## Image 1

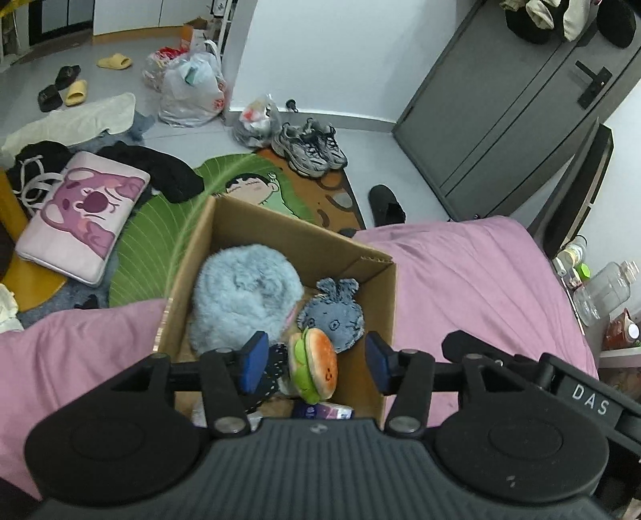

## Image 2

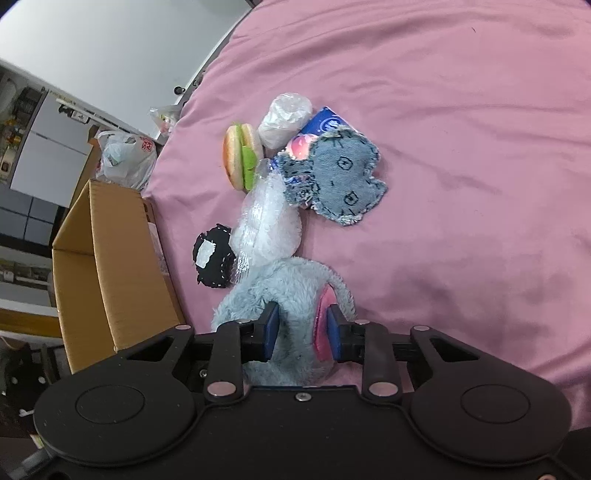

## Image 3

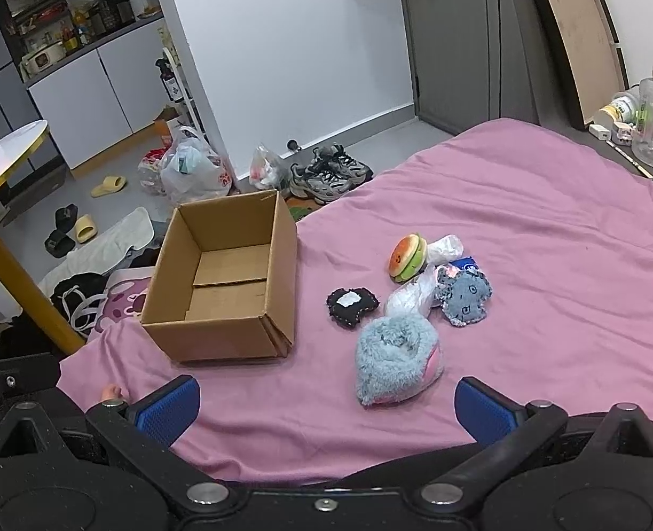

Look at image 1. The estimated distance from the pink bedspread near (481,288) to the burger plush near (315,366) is 31cm.
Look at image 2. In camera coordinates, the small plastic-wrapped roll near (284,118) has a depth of 19cm.
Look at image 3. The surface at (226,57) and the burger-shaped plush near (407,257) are 112cm apart.
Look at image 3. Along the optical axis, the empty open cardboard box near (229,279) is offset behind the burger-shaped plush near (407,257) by 8cm.
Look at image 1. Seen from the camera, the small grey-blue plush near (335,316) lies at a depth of 25cm.
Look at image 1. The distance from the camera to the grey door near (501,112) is 92cm.
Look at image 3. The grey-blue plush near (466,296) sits 41cm from the camera.
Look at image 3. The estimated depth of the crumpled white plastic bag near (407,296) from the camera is 41cm.
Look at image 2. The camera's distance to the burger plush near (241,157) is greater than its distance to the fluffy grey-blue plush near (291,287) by 6cm.
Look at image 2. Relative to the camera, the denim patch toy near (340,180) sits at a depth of 17cm.
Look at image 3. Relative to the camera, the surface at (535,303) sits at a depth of 41cm.
